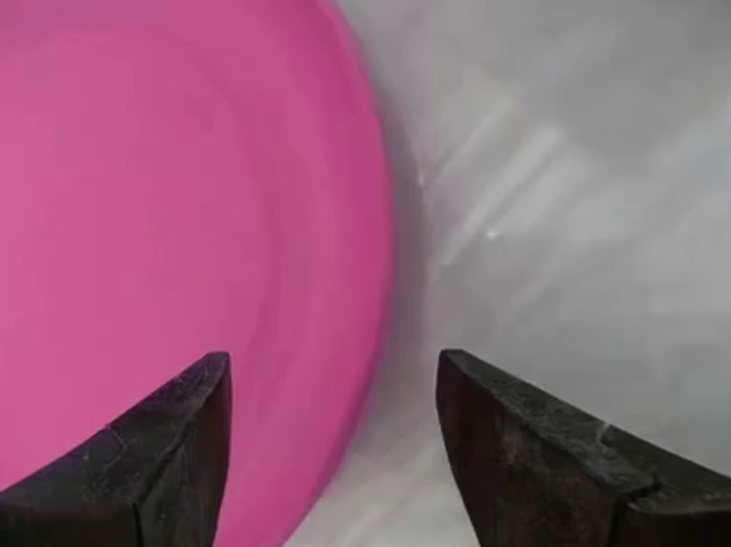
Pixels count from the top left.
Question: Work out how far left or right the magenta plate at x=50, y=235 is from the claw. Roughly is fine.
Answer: left by 80 mm

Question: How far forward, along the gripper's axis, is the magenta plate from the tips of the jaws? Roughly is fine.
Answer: about 68 mm

